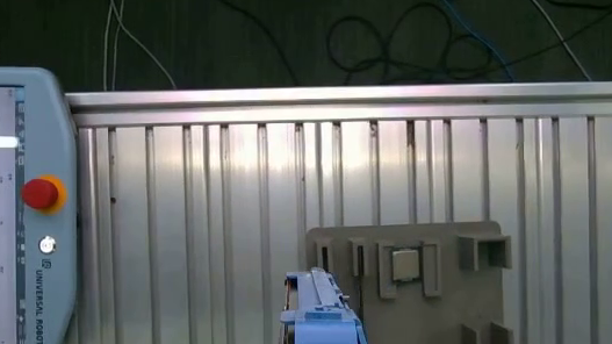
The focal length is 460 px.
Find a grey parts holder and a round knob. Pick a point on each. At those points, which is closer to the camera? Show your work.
Grey parts holder: at (422, 282), depth ≈ 48.4 cm
Round knob: at (40, 192), depth ≈ 42.8 cm
Comparison: 42.8 < 48.4
Closer to the camera: round knob
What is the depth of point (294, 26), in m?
1.329
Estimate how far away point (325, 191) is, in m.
0.494
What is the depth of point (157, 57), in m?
1.325
